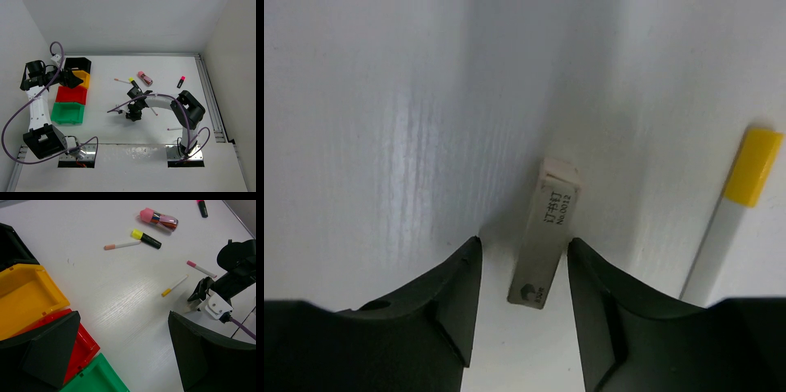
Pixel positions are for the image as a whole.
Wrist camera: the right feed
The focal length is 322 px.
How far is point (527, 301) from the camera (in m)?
0.133
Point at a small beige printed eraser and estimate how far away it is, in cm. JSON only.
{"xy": [545, 246], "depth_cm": 12.3}
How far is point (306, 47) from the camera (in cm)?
12.4
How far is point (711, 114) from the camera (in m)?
0.125
